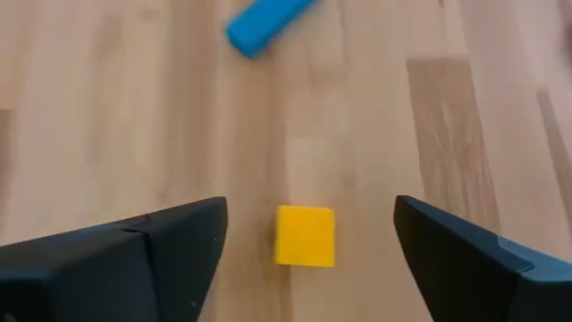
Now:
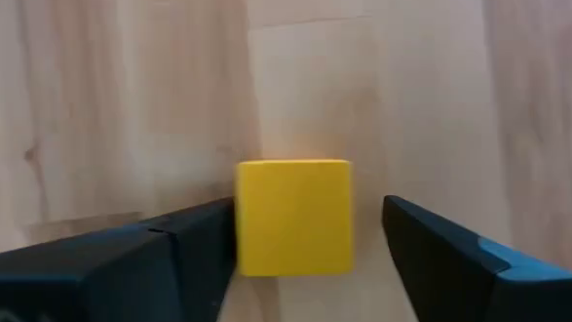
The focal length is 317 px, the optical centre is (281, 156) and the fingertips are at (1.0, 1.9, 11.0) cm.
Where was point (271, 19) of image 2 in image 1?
[299, 133]
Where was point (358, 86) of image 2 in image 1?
[343, 172]
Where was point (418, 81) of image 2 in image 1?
[377, 172]
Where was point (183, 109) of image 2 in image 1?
[247, 177]
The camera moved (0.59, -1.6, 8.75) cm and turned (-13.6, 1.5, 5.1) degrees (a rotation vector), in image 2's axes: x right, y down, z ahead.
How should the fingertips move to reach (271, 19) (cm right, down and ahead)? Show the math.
In image 1: (299, 133)
Lens distortion: small
Without the rotation = (299, 133) rotated by (13.6, -1.5, -5.1) degrees = (286, 53)
Disparity in y = 53 - 19 = 34 px
Pixels from centre = 53 - 156 = -103 px
Depth = (focal length × move down - pixels from centre × move ahead) / disparity = (317 × (-1.6) - (-103) × 8.75) / 34 = (-507.2 - (-901.25)) / 34 = 394.05 / 34 = 11.6 cm
Right of the camera = (x - centre x) × depth / focal length = (271 - 281) × 11.6 / 317 = -0.4 cm
Down from the camera = (y - centre y) × depth / focal length = (19 - 156) × 11.6 / 317 = -5.0 cm
Offset = (right, down, depth) - fingertips = (-0.4, -5.0, 11.6) - (1.0, 1.9, 11.0) = (-1.4, -6.9, 0.6) cm
Between the fingers? no
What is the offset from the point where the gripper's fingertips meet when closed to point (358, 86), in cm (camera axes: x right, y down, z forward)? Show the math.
In image 1: (343, 172)
Lens distortion: small
Without the rotation = (343, 172) rotated by (13.6, -1.5, -5.1) degrees = (333, 91)
Disparity in x = 333 - 358 = -25 px
Pixels from centre = 333 - 281 = 52 px
Depth = (focal length × move right - pixels from centre × move ahead) / disparity = (317 × 0.59 - 52 × 8.75) / (-25) = (187.03 - 455) / (-25) = -267.97 / (-25) = 10.7 cm
Right of the camera = (x - centre x) × depth / focal length = (358 - 281) × 10.7 / 317 = 2.6 cm
Down from the camera = (y - centre y) × depth / focal length = (86 - 156) × 10.7 / 317 = -2.4 cm
Offset = (right, down, depth) - fingertips = (2.6, -2.4, 10.7) - (1.0, 1.9, 11.0) = (1.6, -4.3, -0.3) cm
Between the fingers? no
